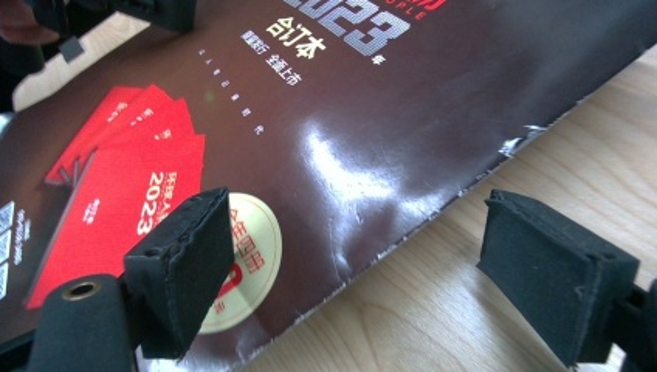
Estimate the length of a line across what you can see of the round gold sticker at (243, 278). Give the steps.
Real size ≈ 3.5 cm
Edge pixels: (233, 325), (261, 200)
Apparent size = √((261 − 233)² + (325 − 200)²) = 128 px
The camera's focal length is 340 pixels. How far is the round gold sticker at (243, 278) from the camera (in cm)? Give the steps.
Depth = focal length × real size ÷ apparent size = 340 × 3.5 ÷ 128 = 9.3 cm
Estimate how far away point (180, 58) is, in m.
0.180
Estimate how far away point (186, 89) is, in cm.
16.4
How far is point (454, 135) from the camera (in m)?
0.107
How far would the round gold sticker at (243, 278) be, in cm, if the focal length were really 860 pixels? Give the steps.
Depth = focal length × real size ÷ apparent size = 860 × 3.5 ÷ 128 = 23.5 cm
